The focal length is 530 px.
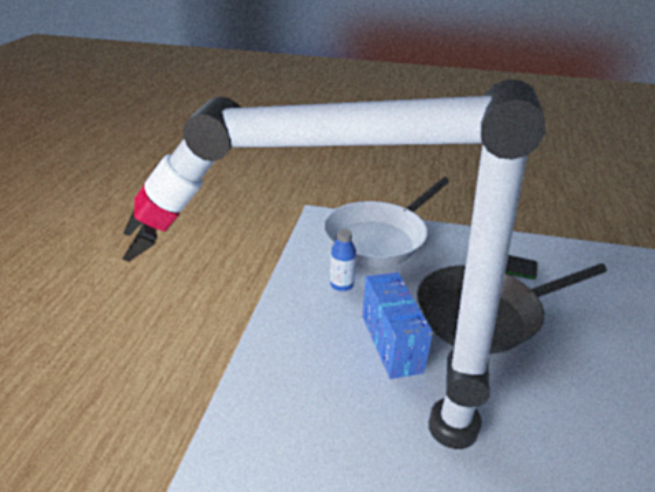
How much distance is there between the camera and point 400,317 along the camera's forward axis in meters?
0.880

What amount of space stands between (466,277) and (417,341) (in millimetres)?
246

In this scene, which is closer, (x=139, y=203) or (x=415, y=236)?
(x=139, y=203)

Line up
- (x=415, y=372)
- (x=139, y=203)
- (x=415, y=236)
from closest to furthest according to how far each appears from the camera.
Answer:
(x=139, y=203) → (x=415, y=372) → (x=415, y=236)

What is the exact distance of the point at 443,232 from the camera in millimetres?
1297

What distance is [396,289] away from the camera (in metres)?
0.942

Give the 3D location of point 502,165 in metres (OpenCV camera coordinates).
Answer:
(0.179, -0.081, 0.544)

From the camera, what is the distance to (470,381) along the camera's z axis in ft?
2.312

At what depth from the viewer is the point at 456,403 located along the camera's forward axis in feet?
2.406

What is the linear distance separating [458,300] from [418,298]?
0.110m

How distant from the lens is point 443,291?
109.6 cm

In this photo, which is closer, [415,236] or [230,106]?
[230,106]

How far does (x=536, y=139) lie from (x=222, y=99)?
0.375 m

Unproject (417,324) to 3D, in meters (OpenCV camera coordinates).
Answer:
(0.150, 0.131, 0.867)

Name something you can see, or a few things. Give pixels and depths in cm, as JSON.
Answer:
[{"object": "pan", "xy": [382, 229], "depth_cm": 129.3}, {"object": "box", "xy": [396, 325], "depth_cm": 86.3}, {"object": "bottle", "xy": [343, 262], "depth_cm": 105.3}]

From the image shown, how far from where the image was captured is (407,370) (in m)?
0.894

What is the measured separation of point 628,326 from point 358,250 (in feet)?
1.875

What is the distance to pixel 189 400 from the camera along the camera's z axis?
5.930 feet
